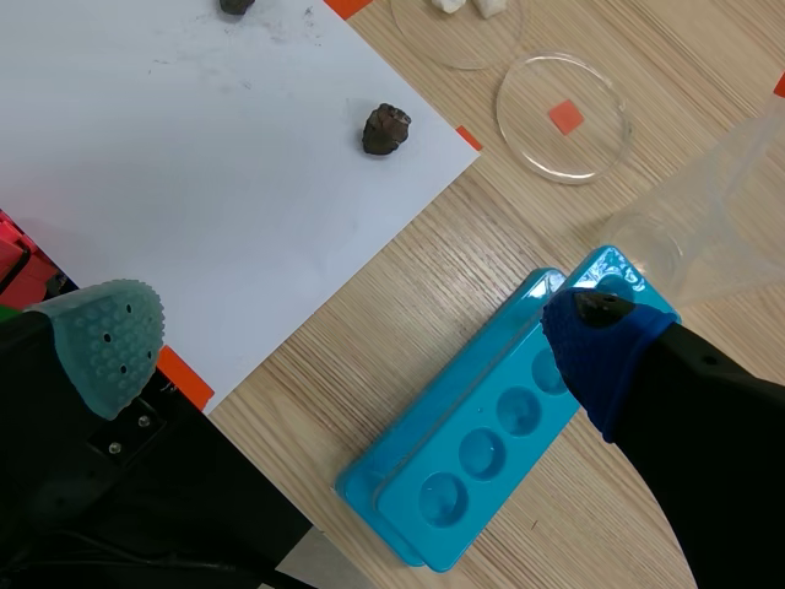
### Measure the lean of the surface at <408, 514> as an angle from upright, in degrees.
85°.

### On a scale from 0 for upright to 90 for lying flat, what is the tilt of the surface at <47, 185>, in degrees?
89°.

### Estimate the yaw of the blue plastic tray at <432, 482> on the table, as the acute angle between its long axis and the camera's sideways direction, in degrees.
46°.

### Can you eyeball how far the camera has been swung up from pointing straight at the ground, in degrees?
16°.

